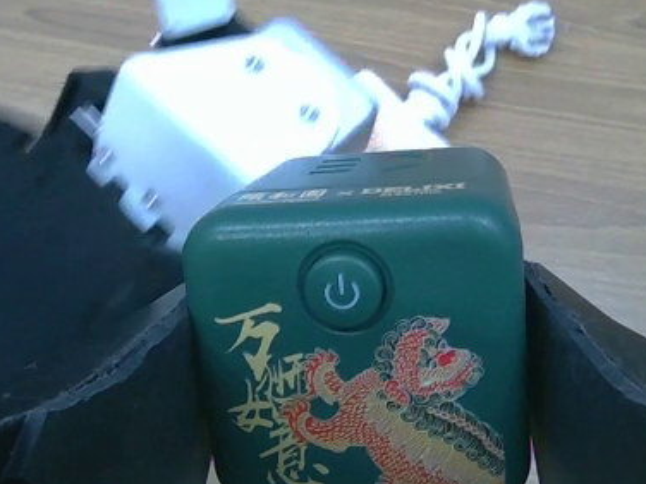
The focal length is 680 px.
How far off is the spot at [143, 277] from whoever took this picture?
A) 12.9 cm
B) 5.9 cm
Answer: A
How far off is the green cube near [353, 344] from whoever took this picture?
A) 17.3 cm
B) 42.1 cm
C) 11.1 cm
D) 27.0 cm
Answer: C
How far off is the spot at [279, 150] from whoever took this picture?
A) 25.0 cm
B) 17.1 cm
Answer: B
